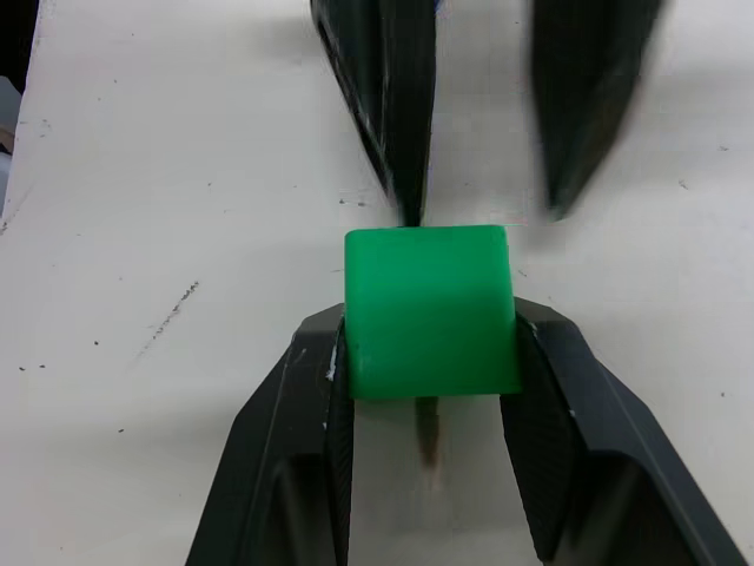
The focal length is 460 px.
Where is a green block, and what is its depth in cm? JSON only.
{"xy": [430, 311], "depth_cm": 7.8}
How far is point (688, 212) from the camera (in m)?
0.12
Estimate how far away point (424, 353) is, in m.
0.08
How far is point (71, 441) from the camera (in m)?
0.10
